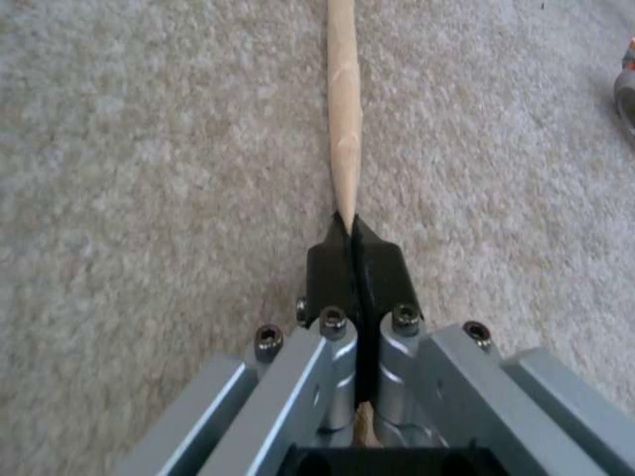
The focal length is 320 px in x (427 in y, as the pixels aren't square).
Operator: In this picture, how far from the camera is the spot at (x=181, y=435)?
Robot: It's about 6.1 centimeters away.
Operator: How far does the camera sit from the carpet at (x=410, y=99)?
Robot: 17.6 centimeters or so.
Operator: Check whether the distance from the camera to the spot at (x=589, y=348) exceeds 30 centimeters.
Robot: no
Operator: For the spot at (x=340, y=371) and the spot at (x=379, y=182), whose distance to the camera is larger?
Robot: The spot at (x=379, y=182) is the farther one.
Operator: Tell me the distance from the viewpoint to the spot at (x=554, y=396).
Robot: Close to 6.4 centimeters.
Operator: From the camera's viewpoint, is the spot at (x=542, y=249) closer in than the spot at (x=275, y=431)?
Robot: no
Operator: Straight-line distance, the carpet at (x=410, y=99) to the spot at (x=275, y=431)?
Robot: Straight line: 15.5 centimeters.
